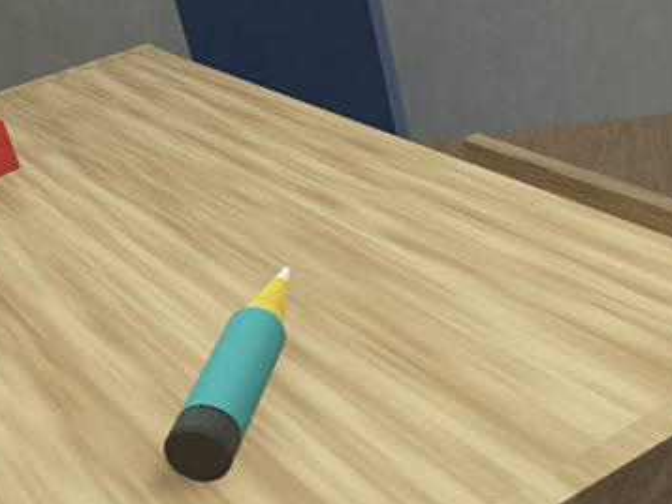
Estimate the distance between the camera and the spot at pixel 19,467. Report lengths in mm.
320
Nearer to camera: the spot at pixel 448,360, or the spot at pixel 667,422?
spot at pixel 667,422
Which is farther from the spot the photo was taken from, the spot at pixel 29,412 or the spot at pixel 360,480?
spot at pixel 29,412
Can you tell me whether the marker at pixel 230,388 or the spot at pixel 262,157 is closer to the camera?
marker at pixel 230,388
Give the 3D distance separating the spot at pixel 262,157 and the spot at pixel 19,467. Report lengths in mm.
209
